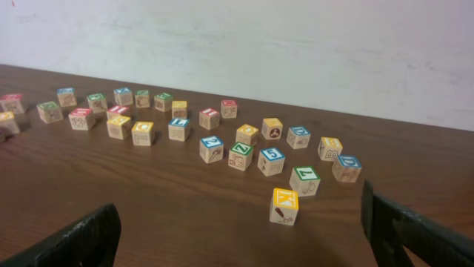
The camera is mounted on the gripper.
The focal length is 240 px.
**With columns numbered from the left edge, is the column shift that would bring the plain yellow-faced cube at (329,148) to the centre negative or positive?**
negative

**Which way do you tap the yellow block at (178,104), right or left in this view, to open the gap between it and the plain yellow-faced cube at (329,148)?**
left

